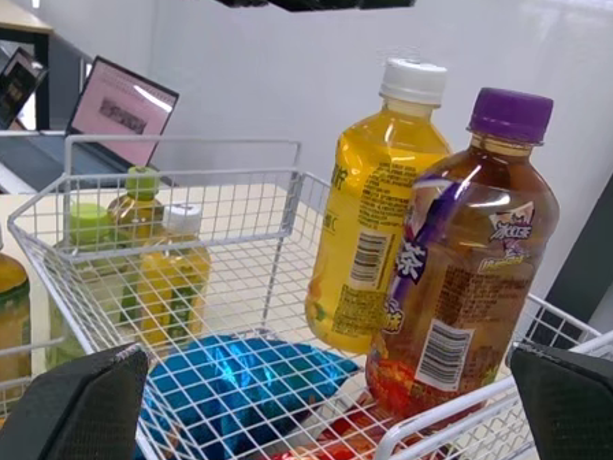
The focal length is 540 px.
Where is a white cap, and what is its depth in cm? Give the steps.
Pixel: (408, 81)
Edges: (383, 75), (443, 87)
Span in pixels = sqrt((443 - 383)^2 + (87 - 75)^2) = 61 px
Actual span ≈ 2.9 cm
Depth = focal length * actual span / span in pixels = 540 * 2.9 / 61 = 25.7 cm
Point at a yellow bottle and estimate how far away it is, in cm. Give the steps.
Pixel: (390, 147)
Edges: (317, 335), (427, 65)
Span in pixels = sqrt((427 - 317)^2 + (335 - 65)^2) = 292 px
Actual span ≈ 14.8 cm
Depth = focal length * actual span / span in pixels = 540 * 14.8 / 292 = 27.4 cm
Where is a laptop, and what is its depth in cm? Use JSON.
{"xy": [119, 96], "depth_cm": 127.4}
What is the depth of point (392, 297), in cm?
24.7
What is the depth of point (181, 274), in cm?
41.4
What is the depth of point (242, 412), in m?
0.329
